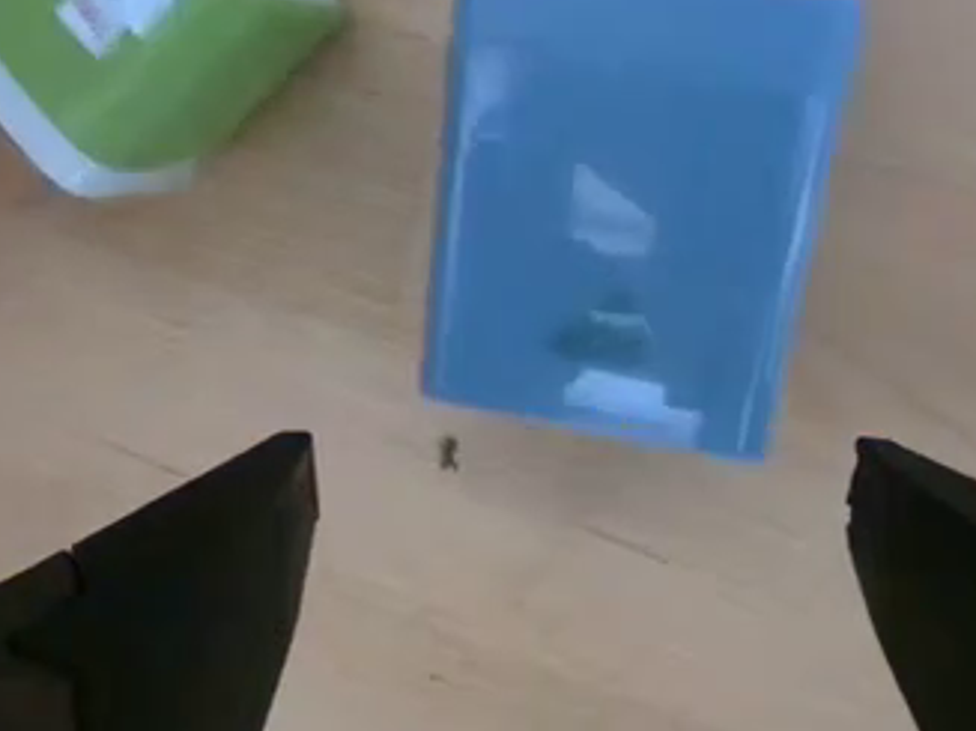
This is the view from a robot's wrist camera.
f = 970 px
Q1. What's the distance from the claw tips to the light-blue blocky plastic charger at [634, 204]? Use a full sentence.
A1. From the end effector fingertips to the light-blue blocky plastic charger at [634, 204] it is 0.032 meters.

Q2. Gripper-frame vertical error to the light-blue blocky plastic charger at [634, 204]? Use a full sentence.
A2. The gripper's vertical error to the light-blue blocky plastic charger at [634, 204], expressed in its own frame, is 0.029 meters up.

